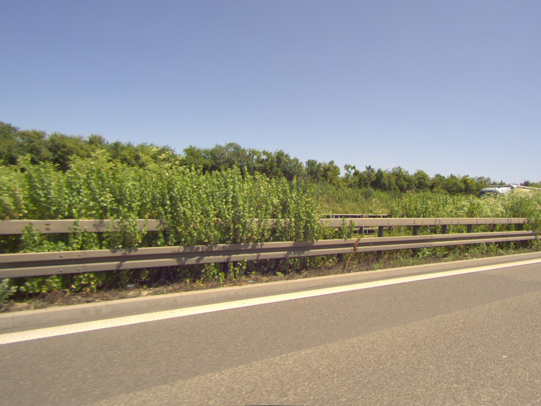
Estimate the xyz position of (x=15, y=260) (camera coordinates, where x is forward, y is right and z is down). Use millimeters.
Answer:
(4426, -3369, 723)

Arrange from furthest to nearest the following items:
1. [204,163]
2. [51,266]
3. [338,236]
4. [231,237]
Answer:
[204,163]
[338,236]
[231,237]
[51,266]

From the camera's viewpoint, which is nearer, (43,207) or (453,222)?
(43,207)

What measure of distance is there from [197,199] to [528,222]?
12.1m

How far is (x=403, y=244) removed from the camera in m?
8.29

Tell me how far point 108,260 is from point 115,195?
1.00 m

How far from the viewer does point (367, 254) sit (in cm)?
904

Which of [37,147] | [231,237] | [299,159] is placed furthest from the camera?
[299,159]

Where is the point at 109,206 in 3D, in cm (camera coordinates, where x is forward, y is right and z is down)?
(531, -255, 6)

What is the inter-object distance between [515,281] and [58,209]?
27.1ft

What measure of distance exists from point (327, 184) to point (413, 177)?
16.5 metres

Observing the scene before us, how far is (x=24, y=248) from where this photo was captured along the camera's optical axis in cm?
452

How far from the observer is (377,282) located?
21.1ft

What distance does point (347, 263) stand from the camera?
288 inches

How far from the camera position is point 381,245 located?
7.86 metres

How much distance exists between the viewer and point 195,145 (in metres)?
33.0

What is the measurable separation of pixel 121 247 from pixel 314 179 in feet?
121

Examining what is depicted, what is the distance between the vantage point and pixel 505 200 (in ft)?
41.6

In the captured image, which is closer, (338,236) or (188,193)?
(188,193)

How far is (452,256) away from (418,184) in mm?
46558

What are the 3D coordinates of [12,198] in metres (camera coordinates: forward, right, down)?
(4.64, -3.57, -0.06)

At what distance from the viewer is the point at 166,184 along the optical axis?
5.55 meters

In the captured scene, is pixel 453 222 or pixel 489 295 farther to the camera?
pixel 453 222
